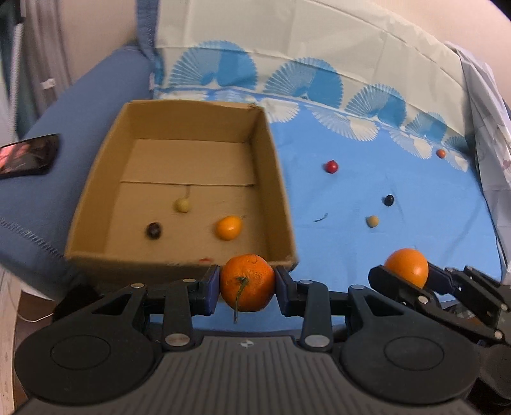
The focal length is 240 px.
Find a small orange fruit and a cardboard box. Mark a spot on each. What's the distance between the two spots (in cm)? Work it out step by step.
Small orange fruit: at (229, 226), depth: about 35.7 cm
Cardboard box: at (162, 150), depth: about 46.7 cm
Offset across the image: about 21.7 cm
Depth offset = 46.7 - 35.7 = 11.0 cm
Distance = sqrt(offset across the image^2 + depth offset^2) = sqrt(21.7^2 + 11.0^2) = 24.3 cm
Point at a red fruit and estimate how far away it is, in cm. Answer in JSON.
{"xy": [331, 166], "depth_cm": 53.8}
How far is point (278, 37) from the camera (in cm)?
55.0
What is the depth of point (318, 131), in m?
0.636
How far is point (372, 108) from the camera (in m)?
0.713
